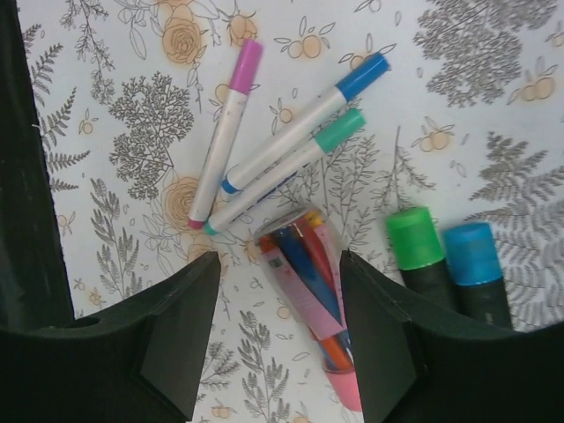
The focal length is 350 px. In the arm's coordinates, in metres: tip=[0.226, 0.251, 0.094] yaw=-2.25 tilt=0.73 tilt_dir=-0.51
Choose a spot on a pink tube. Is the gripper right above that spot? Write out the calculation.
Pink tube: pixel (310, 297)
Spot straight below the gripper: (290, 241)
Error right in the picture ≈ 0.011 m
Error up in the picture ≈ -0.031 m
Picture right, in the arm's axes = (cos(yaw), sin(yaw)) = (cos(-2.25), sin(-2.25)) = (-0.628, -0.778)
Picture up, in the arm's axes = (-sin(yaw), cos(yaw)) = (0.778, -0.628)
Move = error right × picture right + error up × picture up = 0.011 × (-0.628, -0.778) + (-0.031) × (0.778, -0.628) = (-0.031, 0.011) m
New position = tip + move = (0.226, 0.251) + (-0.031, 0.011) = (0.195, 0.262) m
Distance to move = √((-0.031)² + 0.011²) = 0.033 m
Lined up (within 0.02 m)? 0.033 ≥ 0.02, so no
